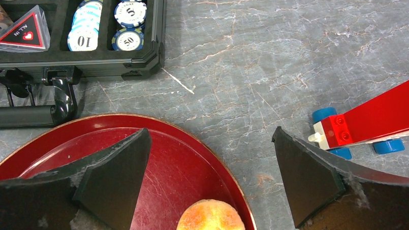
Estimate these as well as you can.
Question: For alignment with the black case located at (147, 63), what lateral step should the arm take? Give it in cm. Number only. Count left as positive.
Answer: 7.4

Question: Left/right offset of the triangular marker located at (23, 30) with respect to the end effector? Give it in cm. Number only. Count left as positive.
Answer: 22.0

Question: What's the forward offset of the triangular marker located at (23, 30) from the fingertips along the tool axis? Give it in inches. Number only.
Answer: 5.8

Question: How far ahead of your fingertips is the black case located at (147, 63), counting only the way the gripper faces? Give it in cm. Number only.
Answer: 11.5

